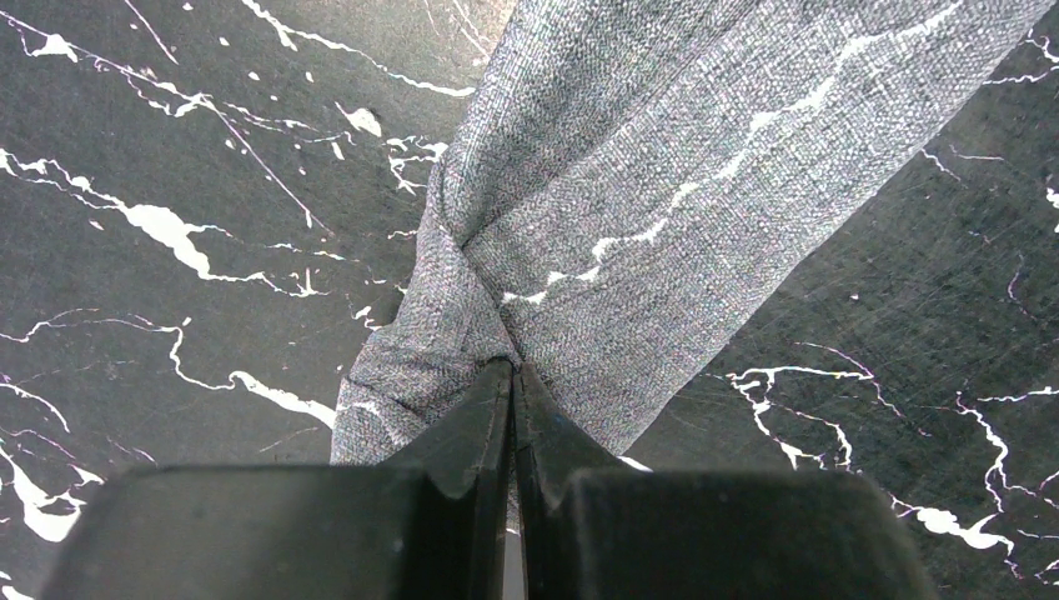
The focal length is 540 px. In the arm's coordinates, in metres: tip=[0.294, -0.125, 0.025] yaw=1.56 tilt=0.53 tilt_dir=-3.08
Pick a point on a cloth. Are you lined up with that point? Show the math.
Cloth: at (689, 128)
Where the gripper would land: (513, 349)
Error right in the image ≈ 0.041 m
Error up in the image ≈ 0.063 m
Image right, in the arm's axes = (cos(yaw), sin(yaw)) = (cos(1.56), sin(1.56)) = (0.011, 1.000)
Image up, in the arm's axes = (-sin(yaw), cos(yaw)) = (-1.000, 0.011)
Move = error right × image right + error up × image up = 0.041 × (0.011, 1.000) + 0.063 × (-1.000, 0.011) = (-0.063, 0.042) m
New position = tip + move = (0.294, -0.125) + (-0.063, 0.042) = (0.231, -0.083) m
Length of the move = √((-0.063)² + 0.042²) = 0.076 m
Lined up (within 0.02 m)? 0.076 ≥ 0.02, so no
